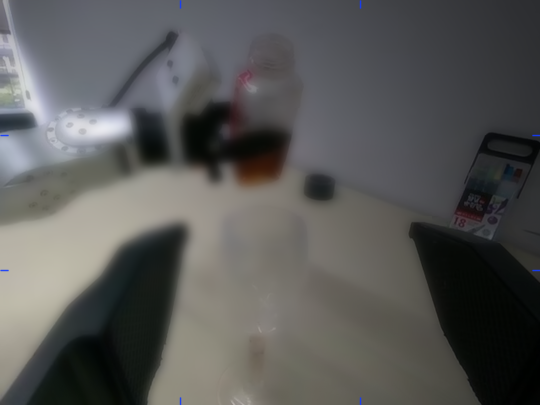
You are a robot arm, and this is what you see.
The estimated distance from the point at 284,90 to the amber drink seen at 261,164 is 0.08 m.
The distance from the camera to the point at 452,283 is 0.08 m.
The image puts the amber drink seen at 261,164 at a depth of 0.33 m.
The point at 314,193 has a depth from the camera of 0.67 m.
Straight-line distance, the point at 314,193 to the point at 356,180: 0.12 m.
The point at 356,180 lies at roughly 0.72 m from the camera.
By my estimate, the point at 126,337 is 0.06 m from the camera.
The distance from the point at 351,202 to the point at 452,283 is 0.61 m.
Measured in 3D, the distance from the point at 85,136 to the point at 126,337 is 0.22 m.
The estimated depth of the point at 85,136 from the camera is 0.24 m.
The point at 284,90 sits 0.27 m from the camera.
